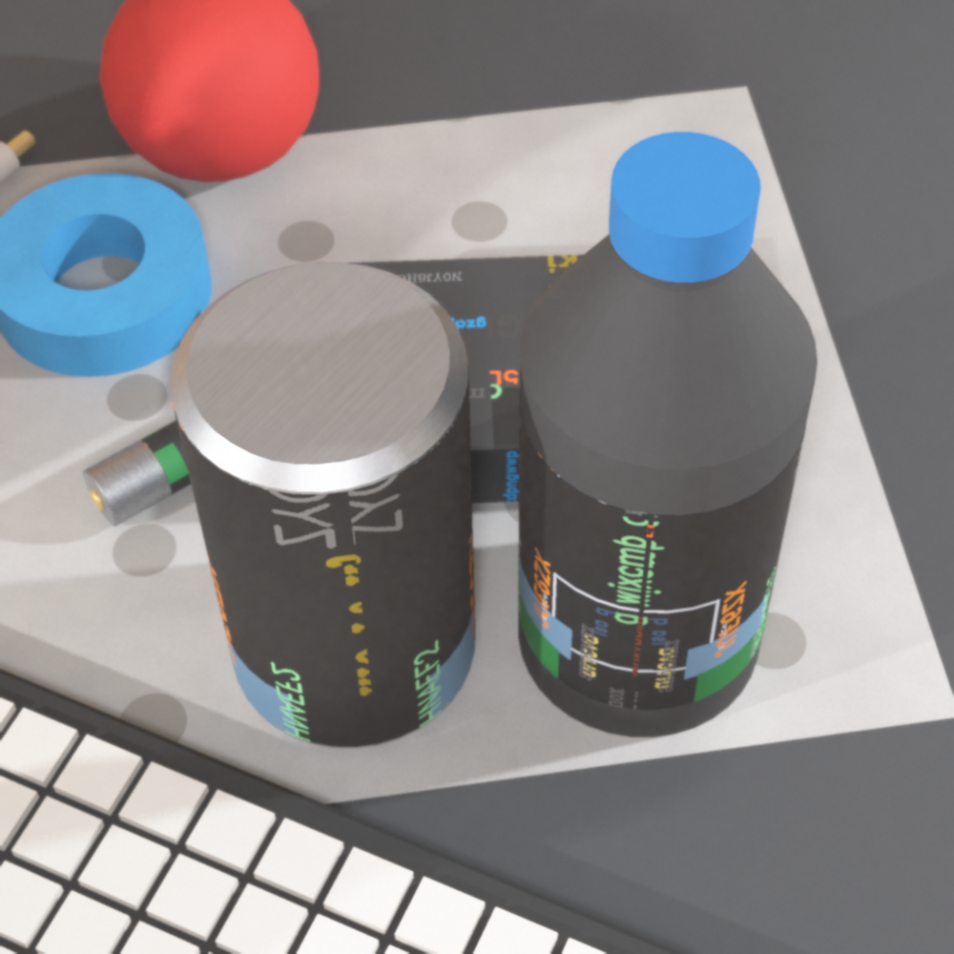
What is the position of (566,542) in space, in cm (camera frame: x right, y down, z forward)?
(2.1, 1.5, 43.7)

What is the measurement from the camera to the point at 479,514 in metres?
0.54

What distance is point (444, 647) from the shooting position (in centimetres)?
47.2

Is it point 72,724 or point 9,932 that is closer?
point 9,932

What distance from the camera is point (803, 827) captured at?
48.0cm

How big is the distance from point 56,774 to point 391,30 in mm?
309

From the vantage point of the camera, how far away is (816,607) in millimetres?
518

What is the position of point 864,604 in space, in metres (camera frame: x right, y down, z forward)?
(0.107, 0.035, 0.519)

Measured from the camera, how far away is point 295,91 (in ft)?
1.92

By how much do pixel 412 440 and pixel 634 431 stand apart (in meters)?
0.05

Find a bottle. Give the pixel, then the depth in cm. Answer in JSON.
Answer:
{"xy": [658, 447], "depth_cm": 39.8}

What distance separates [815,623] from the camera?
515 millimetres

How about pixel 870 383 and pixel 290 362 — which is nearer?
pixel 290 362

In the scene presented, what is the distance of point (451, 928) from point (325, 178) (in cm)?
27.2

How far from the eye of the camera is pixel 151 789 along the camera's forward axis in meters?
0.47

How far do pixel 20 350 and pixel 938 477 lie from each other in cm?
27.7

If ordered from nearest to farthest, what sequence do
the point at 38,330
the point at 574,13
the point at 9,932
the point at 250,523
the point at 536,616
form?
the point at 250,523 < the point at 9,932 < the point at 536,616 < the point at 38,330 < the point at 574,13

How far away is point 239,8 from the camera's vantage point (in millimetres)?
576
